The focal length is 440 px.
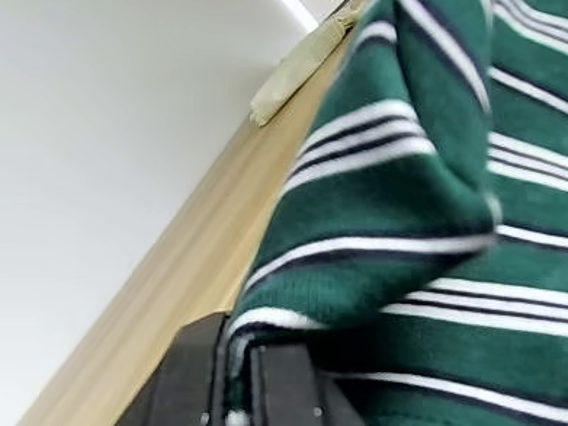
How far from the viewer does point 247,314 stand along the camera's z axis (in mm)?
72

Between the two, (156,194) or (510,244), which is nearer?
(510,244)

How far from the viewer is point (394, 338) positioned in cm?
8.7

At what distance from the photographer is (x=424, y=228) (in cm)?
7.7

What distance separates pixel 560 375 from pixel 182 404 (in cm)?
6.8

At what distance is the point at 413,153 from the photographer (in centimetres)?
7.7

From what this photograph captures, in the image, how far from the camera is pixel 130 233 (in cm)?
65.2

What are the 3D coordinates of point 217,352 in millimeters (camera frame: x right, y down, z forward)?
(-11, 23, 69)

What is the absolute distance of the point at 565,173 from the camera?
0.405 ft

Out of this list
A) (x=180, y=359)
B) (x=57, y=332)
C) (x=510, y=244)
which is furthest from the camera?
(x=57, y=332)

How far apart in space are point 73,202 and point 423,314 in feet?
2.019

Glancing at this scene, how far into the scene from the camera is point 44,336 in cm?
53.9

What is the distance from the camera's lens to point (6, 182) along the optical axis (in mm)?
560

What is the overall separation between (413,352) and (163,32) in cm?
79.5

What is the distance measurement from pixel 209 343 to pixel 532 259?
7.5 centimetres

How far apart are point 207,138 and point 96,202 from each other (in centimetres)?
23.4

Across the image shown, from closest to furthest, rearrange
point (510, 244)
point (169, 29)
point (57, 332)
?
point (510, 244)
point (57, 332)
point (169, 29)

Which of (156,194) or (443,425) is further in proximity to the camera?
(156,194)

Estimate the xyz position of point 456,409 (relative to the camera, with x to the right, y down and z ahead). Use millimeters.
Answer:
(31, 35, 79)

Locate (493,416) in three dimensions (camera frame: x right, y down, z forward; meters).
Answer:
(0.037, 0.036, 0.078)

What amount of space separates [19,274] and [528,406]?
60.5 cm

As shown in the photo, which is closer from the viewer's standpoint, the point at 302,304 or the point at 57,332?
the point at 302,304

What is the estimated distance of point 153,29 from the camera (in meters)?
0.761
